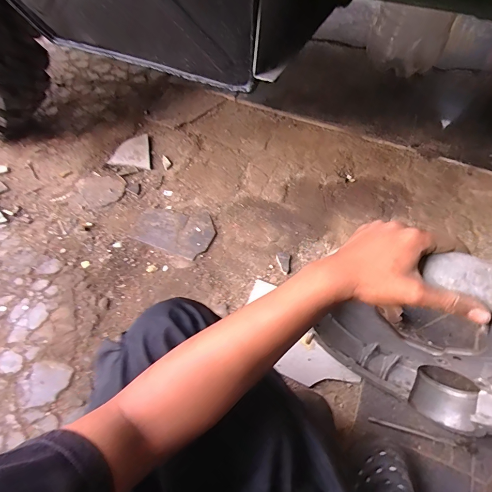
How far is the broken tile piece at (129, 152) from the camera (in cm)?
97.5
